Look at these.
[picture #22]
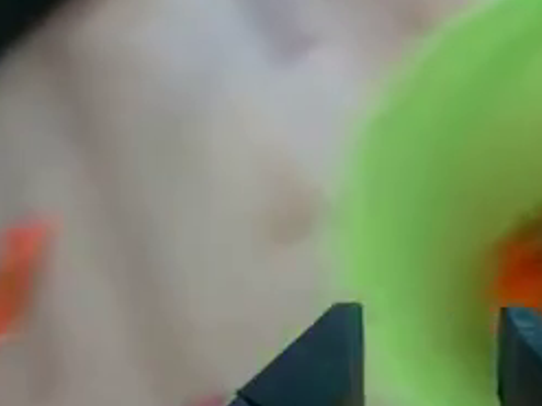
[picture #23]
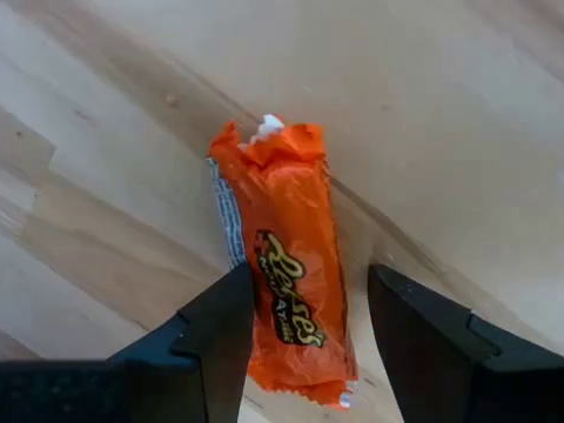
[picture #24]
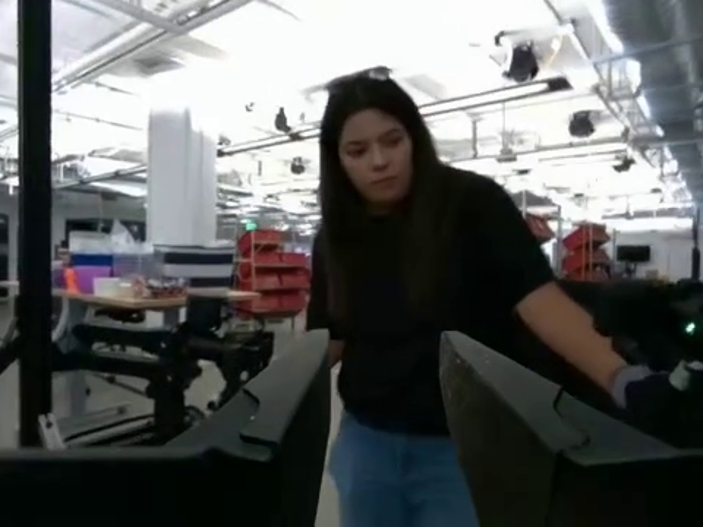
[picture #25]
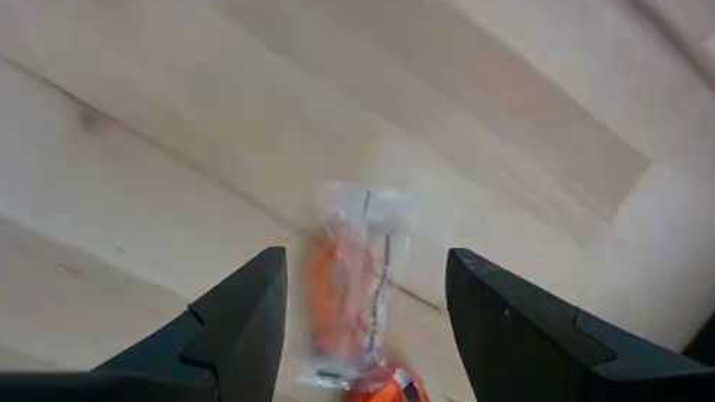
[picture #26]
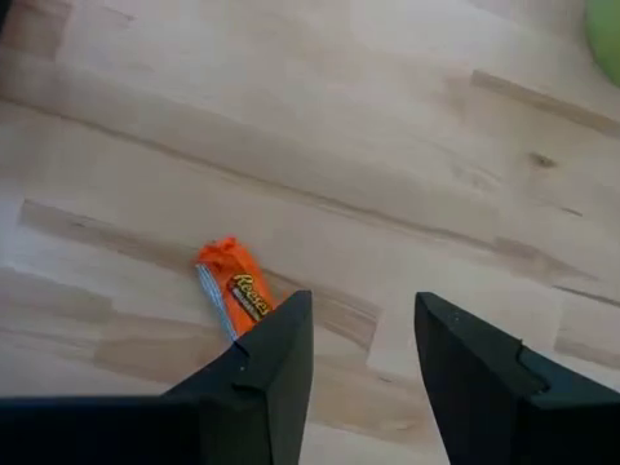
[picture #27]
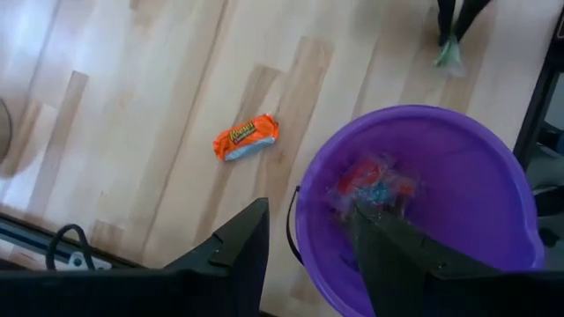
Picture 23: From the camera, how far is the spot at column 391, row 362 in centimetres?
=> About 8.9cm
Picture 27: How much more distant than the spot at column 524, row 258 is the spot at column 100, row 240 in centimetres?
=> About 16.3cm
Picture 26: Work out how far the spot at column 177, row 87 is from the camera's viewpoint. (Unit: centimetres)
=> About 27.5cm
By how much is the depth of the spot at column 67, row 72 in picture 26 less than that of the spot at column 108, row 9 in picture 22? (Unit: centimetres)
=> 26.4cm
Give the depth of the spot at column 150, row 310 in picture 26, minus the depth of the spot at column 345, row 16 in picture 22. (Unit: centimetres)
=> -13.9cm
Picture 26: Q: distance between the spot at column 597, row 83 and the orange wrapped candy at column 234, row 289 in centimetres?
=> About 29.8cm
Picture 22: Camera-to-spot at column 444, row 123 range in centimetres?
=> About 23.4cm
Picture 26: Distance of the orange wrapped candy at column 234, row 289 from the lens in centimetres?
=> About 25.7cm
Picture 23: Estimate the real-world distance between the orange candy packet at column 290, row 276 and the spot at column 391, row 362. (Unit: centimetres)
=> About 3.1cm
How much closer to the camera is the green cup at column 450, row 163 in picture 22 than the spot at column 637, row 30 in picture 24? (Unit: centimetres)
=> 310.9cm
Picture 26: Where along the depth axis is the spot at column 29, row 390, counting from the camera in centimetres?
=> About 26.1cm
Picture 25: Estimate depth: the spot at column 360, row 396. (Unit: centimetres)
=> About 19.0cm
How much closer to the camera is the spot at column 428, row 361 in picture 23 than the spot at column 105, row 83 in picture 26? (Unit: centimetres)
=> 20.0cm
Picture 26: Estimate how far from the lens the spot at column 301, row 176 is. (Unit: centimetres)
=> About 27.9cm
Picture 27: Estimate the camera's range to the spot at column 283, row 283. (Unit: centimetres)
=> About 34.1cm
